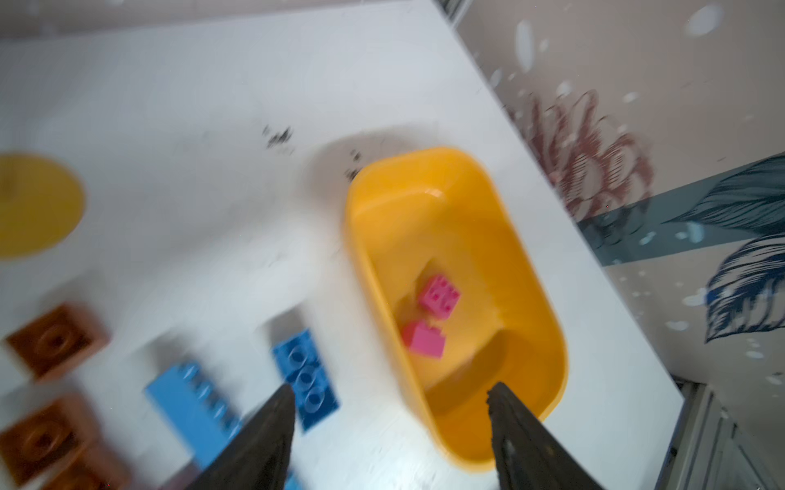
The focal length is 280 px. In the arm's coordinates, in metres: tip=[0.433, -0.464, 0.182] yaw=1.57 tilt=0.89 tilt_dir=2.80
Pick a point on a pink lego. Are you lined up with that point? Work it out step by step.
Pink lego: at (437, 298)
Going straight down, the gripper lands at: (319, 370)
Error right in the picture ≈ 0.107 m
Error up in the picture ≈ 0.056 m
Picture right, in the arm's axes = (cos(yaw), sin(yaw)) = (cos(1.57), sin(1.57)) = (0.001, 1.000)
Picture up, in the arm's axes = (-sin(yaw), cos(yaw)) = (-1.000, 0.001)
Move = error right × picture right + error up × picture up = 0.107 × (0.001, 1.000) + 0.056 × (-1.000, 0.001) = (-0.056, 0.107) m
New position = tip + move = (0.433, -0.464) + (-0.056, 0.107) = (0.377, -0.357) m
Distance to move = √((-0.056)² + 0.107²) = 0.121 m
Lined up (within 0.02 m)? 0.121 ≥ 0.02, so no
